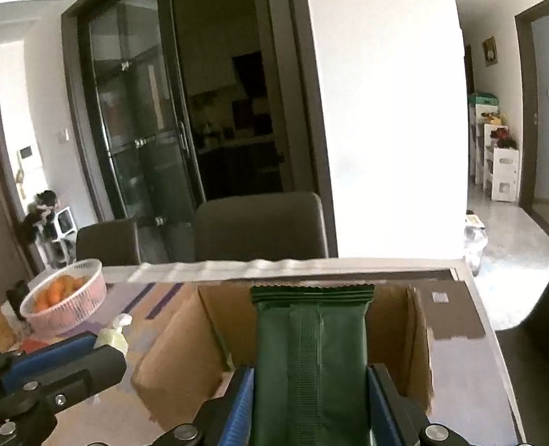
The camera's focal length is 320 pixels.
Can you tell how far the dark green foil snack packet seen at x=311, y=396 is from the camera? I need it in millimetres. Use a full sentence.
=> The distance between the lens and the dark green foil snack packet seen at x=311, y=396 is 93 mm.
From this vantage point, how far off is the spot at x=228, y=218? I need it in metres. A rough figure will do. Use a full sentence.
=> From the lens, the spot at x=228, y=218 is about 0.85 m away.
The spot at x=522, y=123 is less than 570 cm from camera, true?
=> yep
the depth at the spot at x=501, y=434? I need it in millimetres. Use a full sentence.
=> Looking through the camera, the spot at x=501, y=434 is about 216 mm away.
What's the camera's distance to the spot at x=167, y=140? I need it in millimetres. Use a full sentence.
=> The distance between the lens and the spot at x=167, y=140 is 1693 mm.
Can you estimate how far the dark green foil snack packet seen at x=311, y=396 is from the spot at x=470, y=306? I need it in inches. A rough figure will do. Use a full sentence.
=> Measured in 3D, the distance from the spot at x=470, y=306 to the dark green foil snack packet seen at x=311, y=396 is 18 in.
